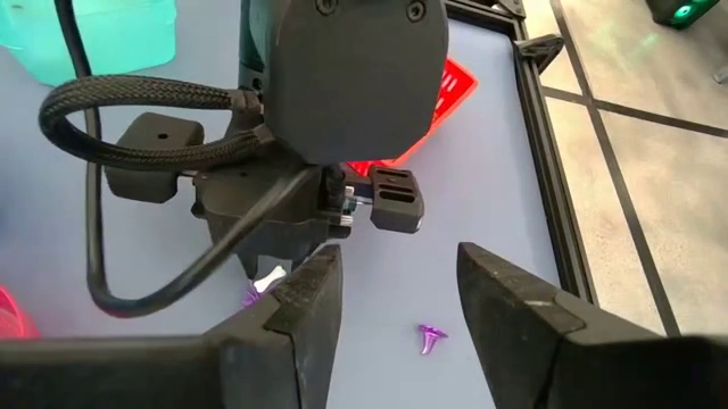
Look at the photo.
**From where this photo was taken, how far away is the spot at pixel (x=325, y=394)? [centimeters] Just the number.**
8

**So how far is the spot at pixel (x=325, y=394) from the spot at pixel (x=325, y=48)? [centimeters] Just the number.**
10

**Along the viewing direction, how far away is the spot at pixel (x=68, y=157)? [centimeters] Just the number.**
28

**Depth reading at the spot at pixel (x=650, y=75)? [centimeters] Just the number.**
228

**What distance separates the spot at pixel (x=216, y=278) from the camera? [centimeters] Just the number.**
27

